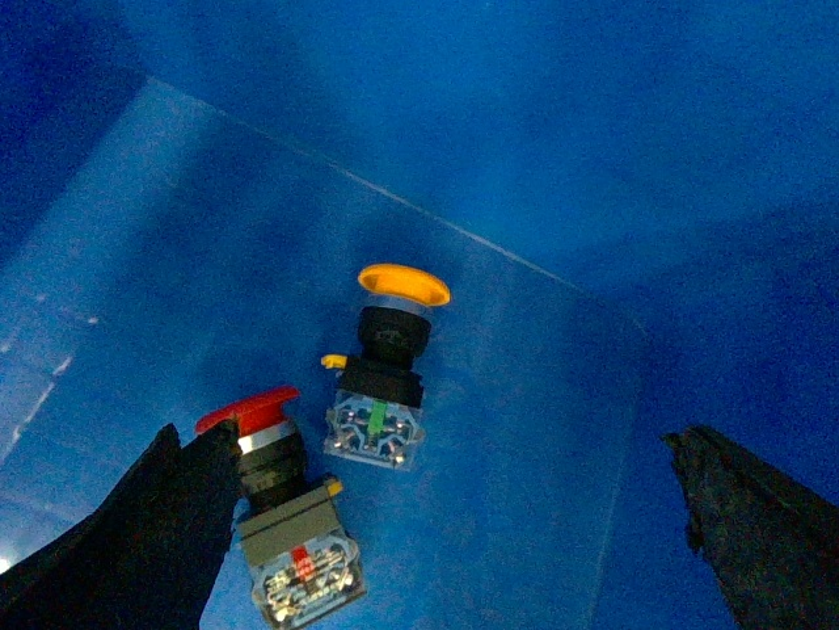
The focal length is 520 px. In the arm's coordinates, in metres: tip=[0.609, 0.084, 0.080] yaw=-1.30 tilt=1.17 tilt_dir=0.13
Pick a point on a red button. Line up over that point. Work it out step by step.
Red button: pixel (270, 452)
Spot straight below the gripper: (343, 551)
Error right in the picture: about -0.030 m
Error up in the picture: about 0.029 m
Picture right, in the arm's axes = (cos(yaw), sin(yaw)) = (cos(-1.30), sin(-1.30)) = (0.267, -0.964)
Picture up, in the arm's axes = (-sin(yaw), cos(yaw)) = (0.964, 0.267)
Move = error right * picture right + error up * picture up = -0.030 * (0.267, -0.964) + 0.029 * (0.964, 0.267) = (0.020, 0.037) m
New position = tip + move = (0.609, 0.084) + (0.020, 0.037) = (0.629, 0.121) m
Distance to move = sqrt(0.020^2 + 0.037^2) = 0.042 m
Already lined up (within 0.02 m)? 0.042 >= 0.02, so no
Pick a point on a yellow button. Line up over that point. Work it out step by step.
Yellow button: pixel (392, 330)
Spot straight below the gripper: (343, 551)
Error right in the picture: about 0.007 m
Error up in the picture: about 0.079 m
Picture right, in the arm's axes = (cos(yaw), sin(yaw)) = (cos(-1.30), sin(-1.30)) = (0.267, -0.964)
Picture up, in the arm's axes = (-sin(yaw), cos(yaw)) = (0.964, 0.267)
Move = error right * picture right + error up * picture up = 0.007 * (0.267, -0.964) + 0.079 * (0.964, 0.267) = (0.078, 0.014) m
New position = tip + move = (0.609, 0.084) + (0.078, 0.014) = (0.687, 0.098) m
Distance to move = sqrt(0.078^2 + 0.014^2) = 0.079 m
Already lined up (within 0.02 m)? 0.079 >= 0.02, so no
